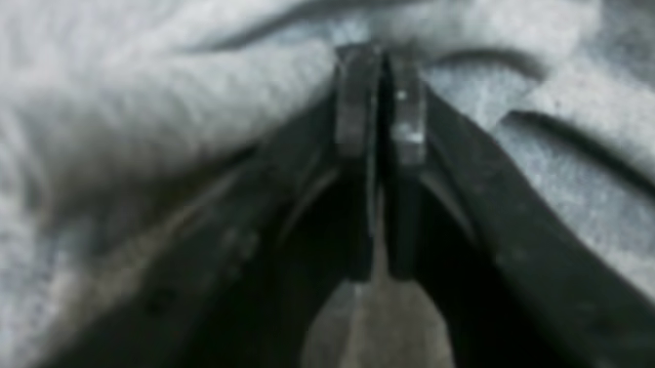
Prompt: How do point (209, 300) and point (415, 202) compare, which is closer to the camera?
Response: point (209, 300)

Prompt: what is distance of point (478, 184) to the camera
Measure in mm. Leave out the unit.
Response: 77

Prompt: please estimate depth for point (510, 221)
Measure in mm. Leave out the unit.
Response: 70

